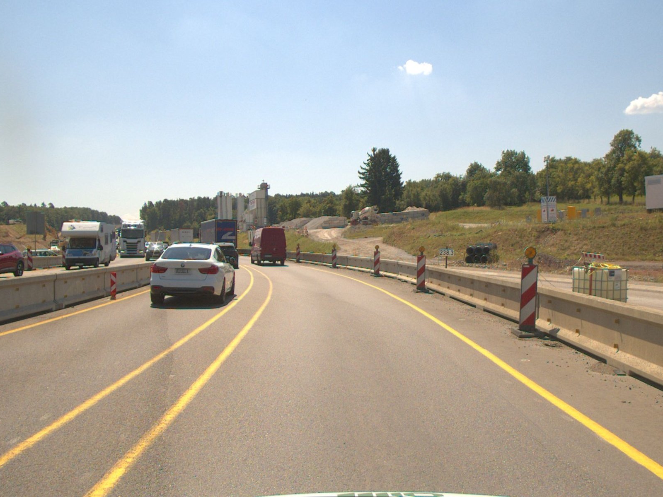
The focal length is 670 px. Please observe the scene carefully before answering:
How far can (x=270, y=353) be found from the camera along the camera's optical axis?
9350mm

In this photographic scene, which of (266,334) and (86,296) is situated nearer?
(266,334)

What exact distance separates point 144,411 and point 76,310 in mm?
9896

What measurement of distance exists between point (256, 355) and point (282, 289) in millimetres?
13469

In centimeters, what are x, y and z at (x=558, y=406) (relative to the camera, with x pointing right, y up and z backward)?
(219, -145, -638)

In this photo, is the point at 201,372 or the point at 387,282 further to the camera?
the point at 387,282

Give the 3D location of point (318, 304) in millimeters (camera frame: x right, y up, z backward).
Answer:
(-328, -1353, -17056)

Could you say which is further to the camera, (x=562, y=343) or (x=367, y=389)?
(x=562, y=343)

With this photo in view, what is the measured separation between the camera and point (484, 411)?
617cm

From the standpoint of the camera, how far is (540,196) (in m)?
66.9

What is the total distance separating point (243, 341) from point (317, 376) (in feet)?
9.90

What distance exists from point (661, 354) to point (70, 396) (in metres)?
6.40

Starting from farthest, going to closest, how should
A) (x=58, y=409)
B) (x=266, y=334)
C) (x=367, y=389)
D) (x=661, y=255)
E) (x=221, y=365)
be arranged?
1. (x=661, y=255)
2. (x=266, y=334)
3. (x=221, y=365)
4. (x=367, y=389)
5. (x=58, y=409)

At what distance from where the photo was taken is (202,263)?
15774mm

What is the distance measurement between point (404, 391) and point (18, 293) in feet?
32.0

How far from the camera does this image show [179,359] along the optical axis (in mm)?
8815

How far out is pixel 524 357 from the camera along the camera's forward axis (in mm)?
9142

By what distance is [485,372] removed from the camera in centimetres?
804

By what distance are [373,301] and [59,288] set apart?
7.82 metres

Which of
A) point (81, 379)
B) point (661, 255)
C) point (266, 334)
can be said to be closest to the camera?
point (81, 379)

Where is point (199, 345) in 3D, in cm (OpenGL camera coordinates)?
(-198, -139, -1010)

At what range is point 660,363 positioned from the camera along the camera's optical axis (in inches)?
296

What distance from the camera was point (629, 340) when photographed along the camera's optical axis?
331 inches
